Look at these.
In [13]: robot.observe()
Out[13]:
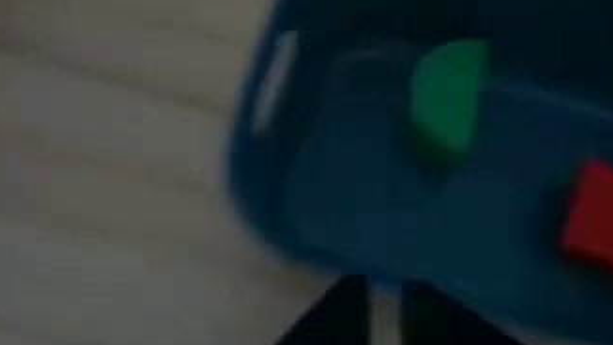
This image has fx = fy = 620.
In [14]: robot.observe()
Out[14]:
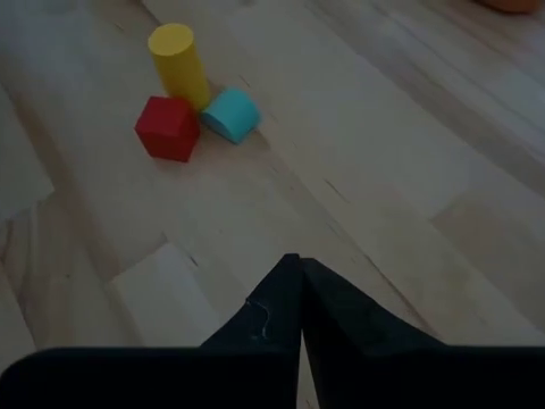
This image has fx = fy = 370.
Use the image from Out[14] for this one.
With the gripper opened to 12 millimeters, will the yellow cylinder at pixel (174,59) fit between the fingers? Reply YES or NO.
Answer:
NO.
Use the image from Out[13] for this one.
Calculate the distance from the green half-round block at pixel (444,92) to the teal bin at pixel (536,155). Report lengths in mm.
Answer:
46 millimeters.
